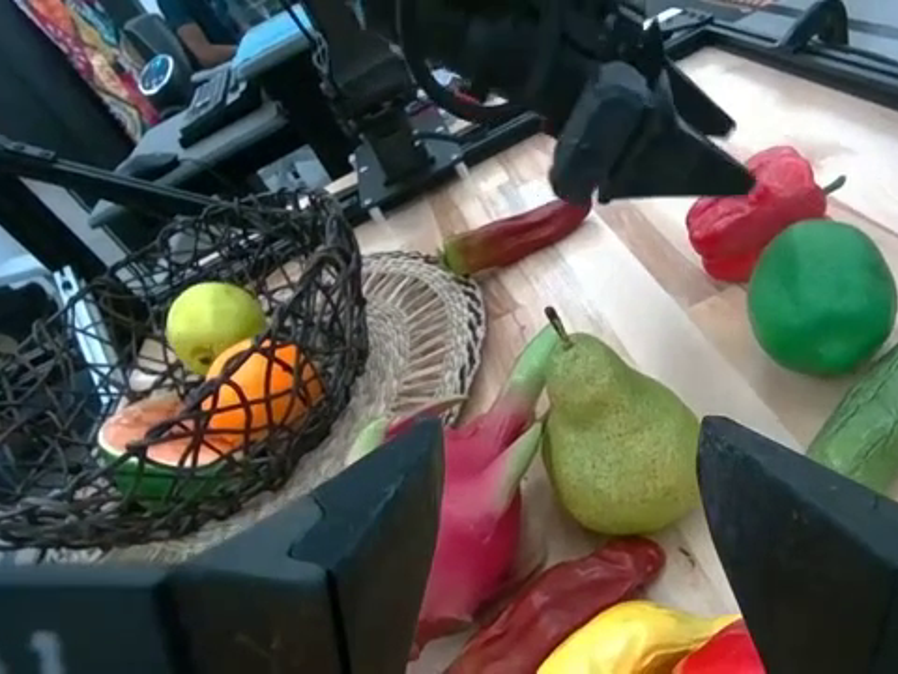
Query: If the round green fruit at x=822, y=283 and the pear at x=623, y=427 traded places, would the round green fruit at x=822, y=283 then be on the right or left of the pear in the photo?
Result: left
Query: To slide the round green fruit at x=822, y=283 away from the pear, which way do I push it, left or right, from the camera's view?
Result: right
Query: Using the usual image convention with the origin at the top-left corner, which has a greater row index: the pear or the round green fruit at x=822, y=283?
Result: the pear
